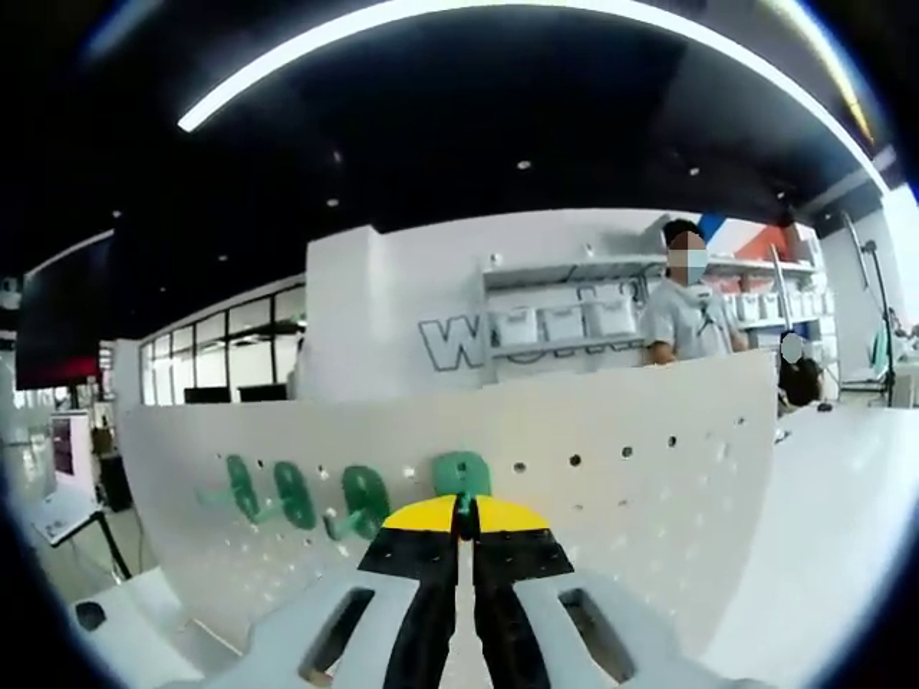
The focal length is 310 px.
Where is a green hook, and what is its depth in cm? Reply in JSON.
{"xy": [463, 472], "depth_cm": 12.7}
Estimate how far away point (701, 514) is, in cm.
11.5
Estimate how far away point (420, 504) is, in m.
0.100
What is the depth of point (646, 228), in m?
2.302
